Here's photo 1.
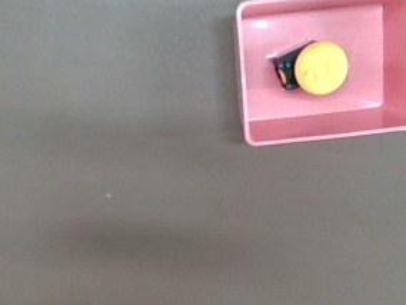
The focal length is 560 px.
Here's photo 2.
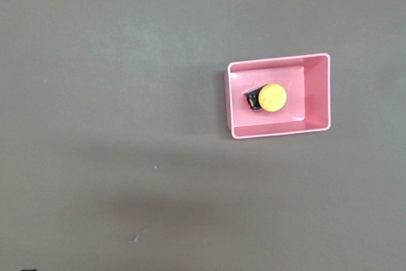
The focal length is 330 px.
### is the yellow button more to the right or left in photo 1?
right

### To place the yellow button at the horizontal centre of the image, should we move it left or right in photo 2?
left

